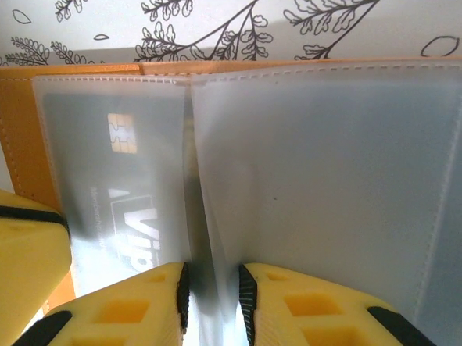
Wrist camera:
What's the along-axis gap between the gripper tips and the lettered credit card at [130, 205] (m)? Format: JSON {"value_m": 0.008}
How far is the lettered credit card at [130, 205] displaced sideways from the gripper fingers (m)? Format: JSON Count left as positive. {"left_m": 0.026}
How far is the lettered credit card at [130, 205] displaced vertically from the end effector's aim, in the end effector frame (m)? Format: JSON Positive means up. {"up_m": 0.020}
